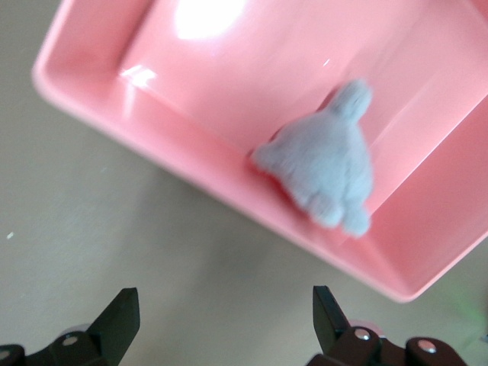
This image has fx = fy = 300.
> What distance is the plush at [317, 155] from the robot's fingertips (millimeters)? Use a full sentence.
The straight-line distance between the gripper tips and the plush at [317, 155] is 126 mm.
> Can you see if the pink bin at [191, 81] is left of the fingertips? True or false?
True.
> How far ahead of the fingertips, in the direction they point, is the pink bin at [191, 81] (millimeters)? Use a full sentence.
The pink bin at [191, 81] lies ahead of the gripper tips, along the gripper axis, by 111 mm.
> Up or down, and how much, to bring the fingers in line with the pink bin at [191, 81] in the wrist camera picture (millimeters)? Use a full sentence.
The up/down move of the end effector in its own frame that lines it up with the pink bin at [191, 81] is 137 mm up.
